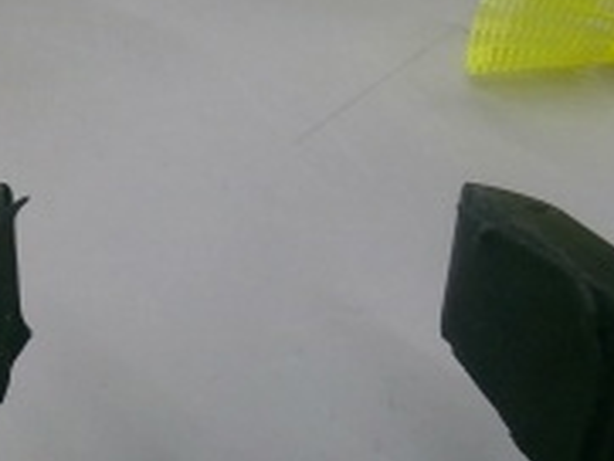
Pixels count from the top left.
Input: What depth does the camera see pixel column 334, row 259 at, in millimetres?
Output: Approximately 188 millimetres.
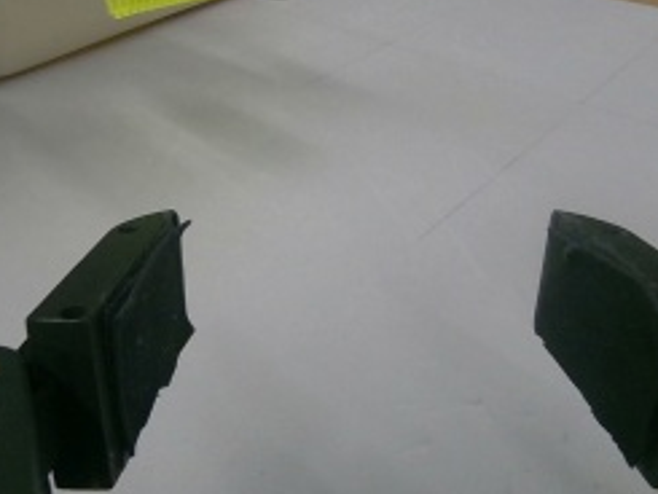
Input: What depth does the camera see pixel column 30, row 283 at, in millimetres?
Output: Approximately 201 millimetres.
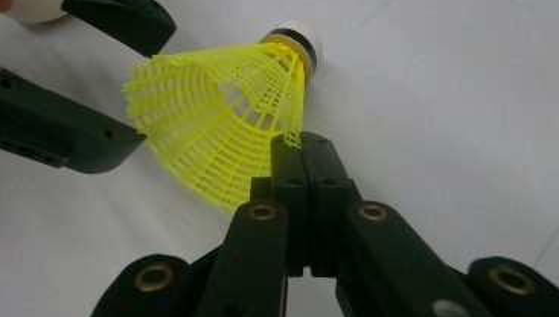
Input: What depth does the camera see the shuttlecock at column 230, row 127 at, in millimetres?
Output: Approximately 128 millimetres.
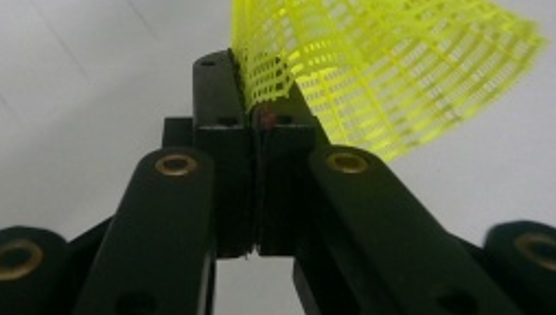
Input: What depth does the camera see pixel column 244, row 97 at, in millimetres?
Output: Approximately 101 millimetres.
